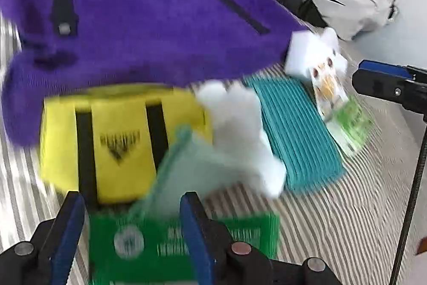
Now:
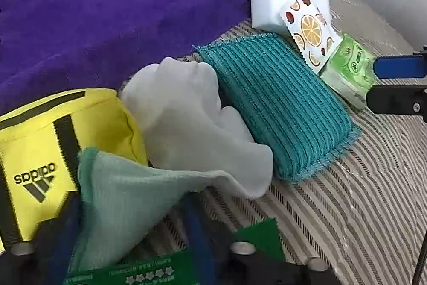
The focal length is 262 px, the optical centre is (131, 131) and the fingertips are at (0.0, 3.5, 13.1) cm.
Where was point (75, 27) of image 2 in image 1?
[148, 30]
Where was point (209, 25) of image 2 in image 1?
[256, 62]
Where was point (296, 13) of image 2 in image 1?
[321, 71]
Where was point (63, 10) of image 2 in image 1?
[138, 10]
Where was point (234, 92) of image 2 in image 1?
[266, 117]
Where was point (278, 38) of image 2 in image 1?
[301, 86]
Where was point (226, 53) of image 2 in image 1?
[265, 88]
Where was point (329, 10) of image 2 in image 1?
[345, 75]
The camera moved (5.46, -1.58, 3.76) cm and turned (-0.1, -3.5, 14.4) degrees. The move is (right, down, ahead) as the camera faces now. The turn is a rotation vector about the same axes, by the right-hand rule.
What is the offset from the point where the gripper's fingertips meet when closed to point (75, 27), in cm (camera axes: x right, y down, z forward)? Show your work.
Same point in image 1: (148, 30)
Lens distortion: noticeable, but triangulation still works here
Corrected for the turn = (148, 30) rotated by (0.1, 3.5, -14.4) degrees = (138, 26)
Disparity in x = 138 − 75 = 63 px
Pixels from centre = 138 − 131 = 7 px
Depth = (focal length × move right − pixels from centre × move ahead) / disparity = (262 × 5.46 − 7 × 3.76) / 63 = (1430.52 − 26.32) / 63 = 1404.2 / 63 = 22.3 cm
Right of the camera ≈ -5.1 cm
Down from the camera ≈ -9.5 cm
Offset = (right, down, depth) − fingertips = (-5.1, -9.5, 22.3) − (0.0, 3.5, 13.1) = (-5.1, -13.0, 9.2) cm
Between the fingers? no
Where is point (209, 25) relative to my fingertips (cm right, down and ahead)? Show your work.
Same point in image 1: (256, 62)
Lens distortion: too large to triangulate
Estimated depth ≈ 19.3 cm
Right of the camera ≈ 6.3 cm
Down from the camera ≈ -8.6 cm
Offset = (right, down, depth) − fingertips = (6.3, -8.6, 19.3) − (0.0, 3.5, 13.1) = (6.3, -12.1, 6.2) cm
Between the fingers? no
